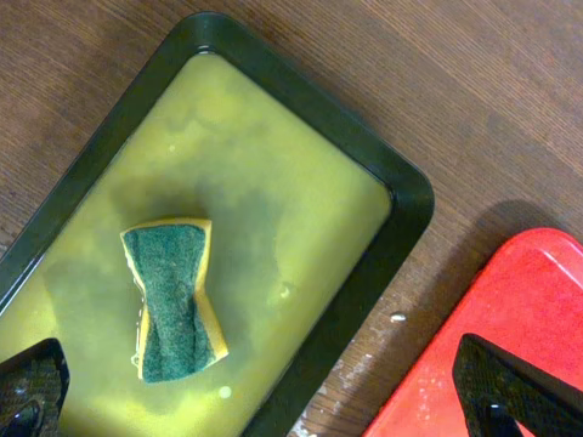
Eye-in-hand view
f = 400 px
Q1. Point <197, 267> is how far from the camera?
A: 23.0 cm
B: 47.6 cm
A1. A: 23.0 cm

Q2. Let me know the depth of the sponge at pixel <173, 298>.
A: 22.5 cm
B: 14.6 cm
A2. A: 22.5 cm

Q3. Estimate the camera's range to point <541, 240>.
A: 31.3 cm
B: 99.0 cm
C: 46.0 cm
D: 67.5 cm
A3. A: 31.3 cm

Q4. How far into the scene is point <386, 381>, counting from the camera?
A: 8.3 cm
B: 29.4 cm
C: 15.6 cm
A4. B: 29.4 cm

Q5. Estimate how far point <102, 338> lies from the sponge at pixel <173, 298> in the physical scene.
A: 2.8 cm
B: 6.1 cm
C: 13.3 cm
D: 29.1 cm
A5. B: 6.1 cm

Q6. What distance separates point <386, 381> from point <215, 125>?
A: 15.4 cm
B: 31.6 cm
C: 22.0 cm
D: 45.3 cm
A6. C: 22.0 cm

Q7. I need to know which is nearer the camera, point <102, 338> or point <407, 318>.
A: point <407, 318>
B: point <102, 338>
A7. B: point <102, 338>

Q8. Give me the range from the camera to point <85, 64>.
A: 15.6 cm
B: 23.8 cm
A8. B: 23.8 cm

